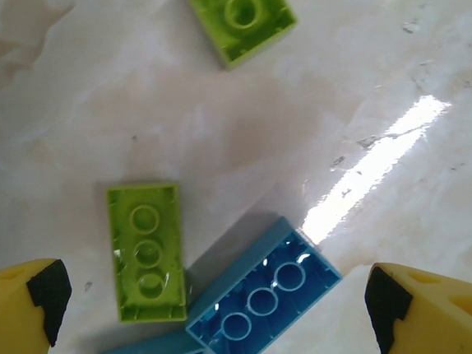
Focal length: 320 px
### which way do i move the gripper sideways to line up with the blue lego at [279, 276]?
right

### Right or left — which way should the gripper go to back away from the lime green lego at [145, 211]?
right

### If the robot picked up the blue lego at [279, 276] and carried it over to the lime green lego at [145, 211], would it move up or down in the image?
up

